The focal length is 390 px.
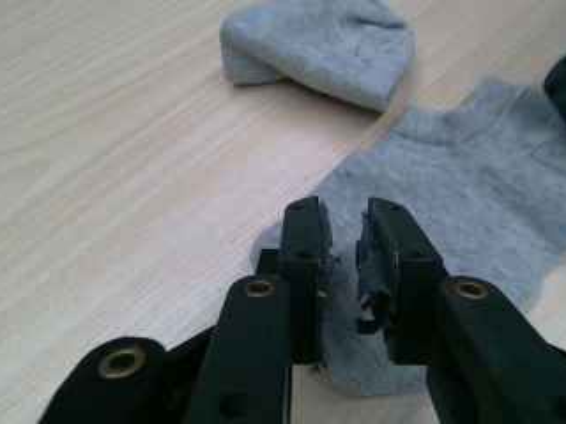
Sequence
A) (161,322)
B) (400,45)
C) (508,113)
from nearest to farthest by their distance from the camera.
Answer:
(161,322) → (508,113) → (400,45)

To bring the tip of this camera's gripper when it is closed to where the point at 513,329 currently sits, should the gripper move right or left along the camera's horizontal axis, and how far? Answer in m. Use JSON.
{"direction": "right", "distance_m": 0.017}

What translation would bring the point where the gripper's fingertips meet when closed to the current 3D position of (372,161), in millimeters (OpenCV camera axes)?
(17, -28, 38)

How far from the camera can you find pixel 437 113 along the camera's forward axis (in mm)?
161

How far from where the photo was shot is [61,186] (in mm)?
164

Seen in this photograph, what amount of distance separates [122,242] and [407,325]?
0.113 meters

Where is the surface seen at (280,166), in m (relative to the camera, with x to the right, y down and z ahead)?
(-0.001, -0.019, 0.160)

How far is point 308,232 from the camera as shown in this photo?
83 mm

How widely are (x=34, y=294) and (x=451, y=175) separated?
15.9cm

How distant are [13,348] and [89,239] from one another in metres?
0.042

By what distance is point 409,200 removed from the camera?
0.138 metres

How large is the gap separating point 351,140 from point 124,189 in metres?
0.096

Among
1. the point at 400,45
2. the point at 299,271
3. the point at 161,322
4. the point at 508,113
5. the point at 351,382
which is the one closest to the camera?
the point at 299,271

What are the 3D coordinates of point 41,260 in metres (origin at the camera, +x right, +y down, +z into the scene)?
(-0.088, 0.018, 0.146)

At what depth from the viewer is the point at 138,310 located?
5.23 inches

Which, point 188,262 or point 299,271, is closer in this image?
point 299,271

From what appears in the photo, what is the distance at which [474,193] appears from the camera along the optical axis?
0.469ft

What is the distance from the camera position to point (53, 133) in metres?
0.181

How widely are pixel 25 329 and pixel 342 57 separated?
0.156 m

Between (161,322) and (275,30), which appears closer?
(161,322)

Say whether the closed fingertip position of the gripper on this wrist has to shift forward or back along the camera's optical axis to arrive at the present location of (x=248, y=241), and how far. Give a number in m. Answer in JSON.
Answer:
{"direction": "forward", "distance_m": 0.031}

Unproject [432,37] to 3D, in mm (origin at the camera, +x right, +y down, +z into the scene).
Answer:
(79, -92, 197)

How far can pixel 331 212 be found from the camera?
0.454 feet

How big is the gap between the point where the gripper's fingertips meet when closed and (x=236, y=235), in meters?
0.048

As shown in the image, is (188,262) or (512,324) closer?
(512,324)

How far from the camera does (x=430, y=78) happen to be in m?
0.180
